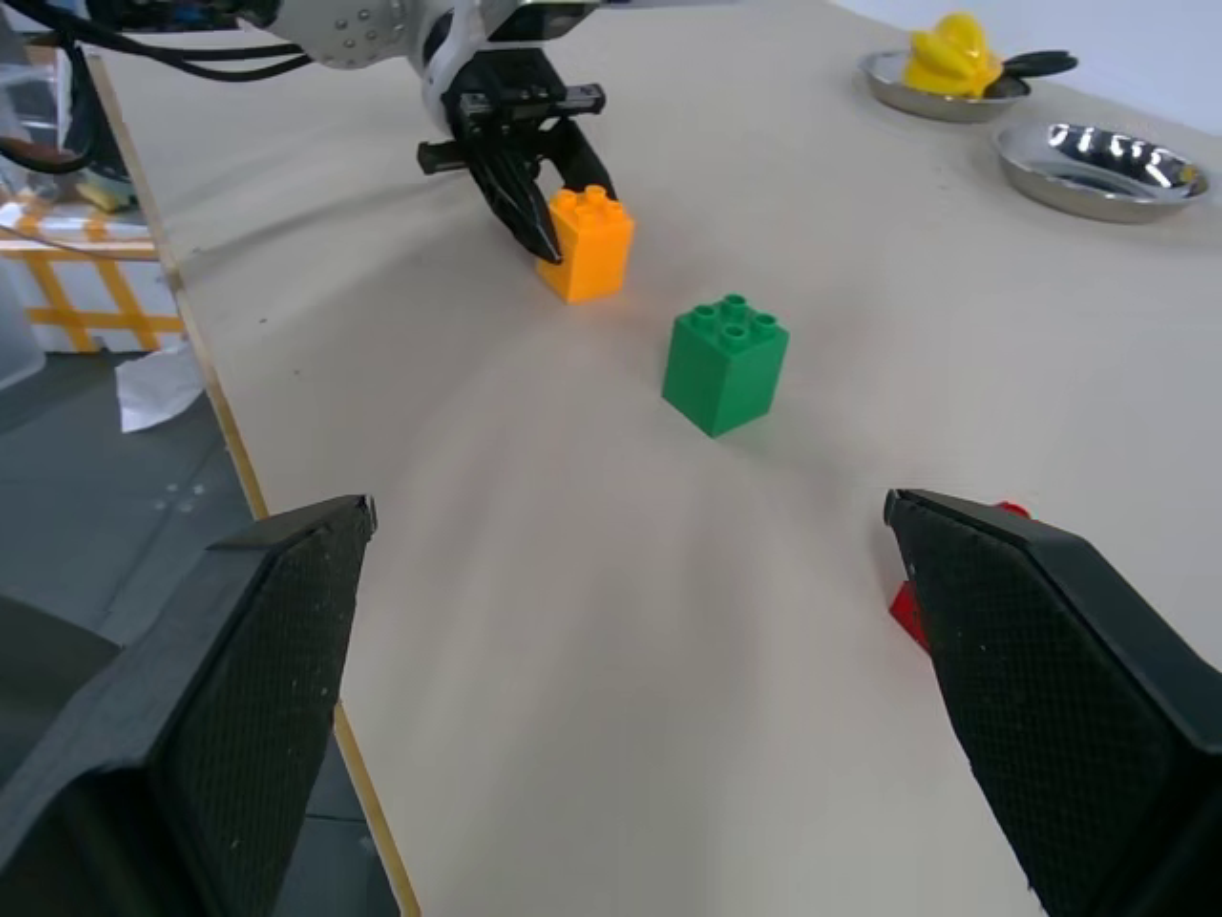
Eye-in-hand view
The true width of the green cube at x=728, y=363 is 0.044 meters.
Comparing the orange cube at x=585, y=239 and the green cube at x=728, y=363, the more distant object is the orange cube.
